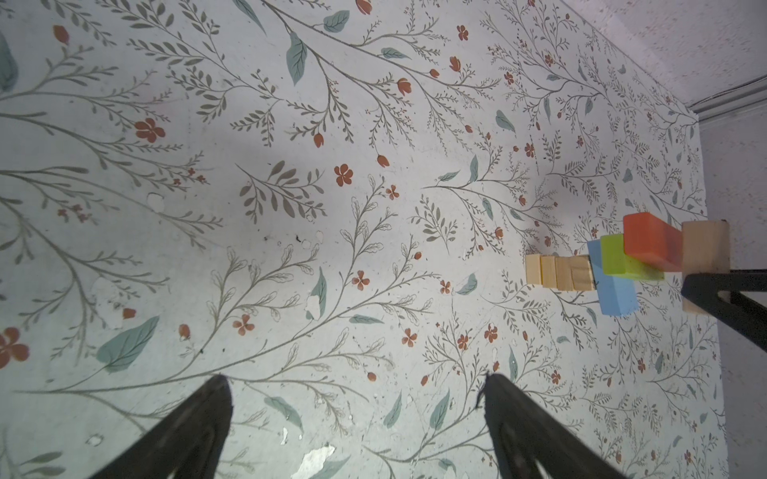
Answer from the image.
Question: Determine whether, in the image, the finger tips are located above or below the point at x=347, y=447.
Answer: Above.

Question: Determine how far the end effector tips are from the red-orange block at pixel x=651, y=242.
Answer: 23.6 cm.

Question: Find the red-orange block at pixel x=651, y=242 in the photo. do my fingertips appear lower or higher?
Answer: Lower.

